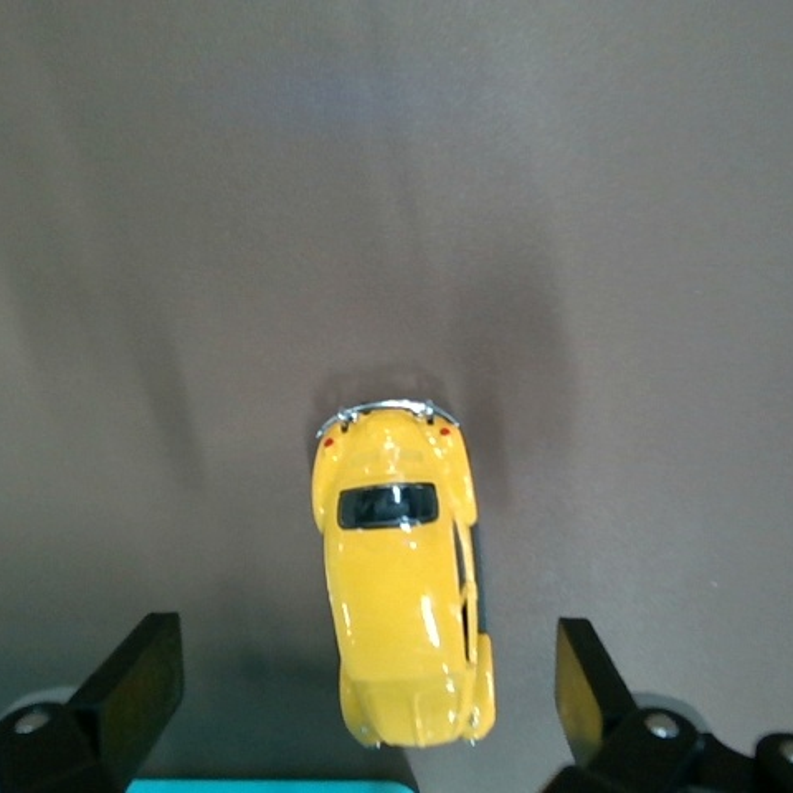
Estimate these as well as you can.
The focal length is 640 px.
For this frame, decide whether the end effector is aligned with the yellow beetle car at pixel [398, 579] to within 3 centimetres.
Yes.
